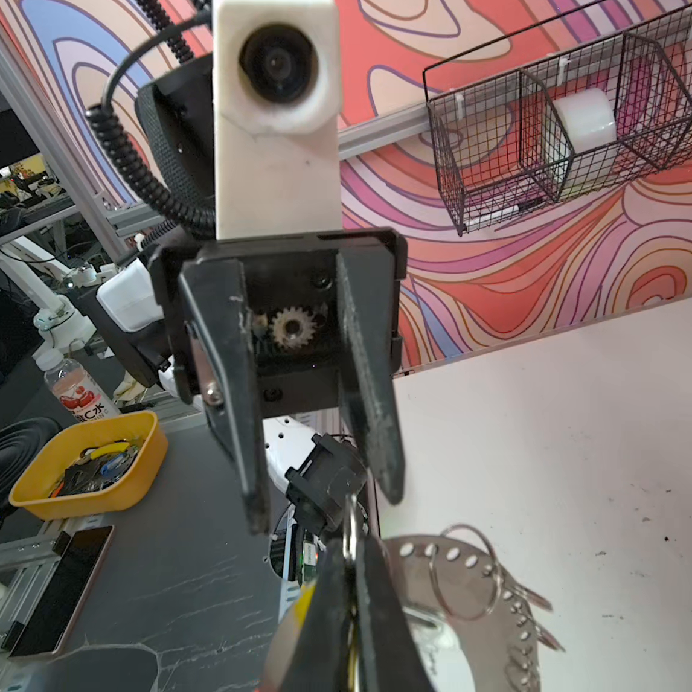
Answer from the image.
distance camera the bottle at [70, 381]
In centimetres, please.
about 77.1 centimetres

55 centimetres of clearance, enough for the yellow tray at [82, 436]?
yes

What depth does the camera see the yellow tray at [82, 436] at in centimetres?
about 77.9 centimetres

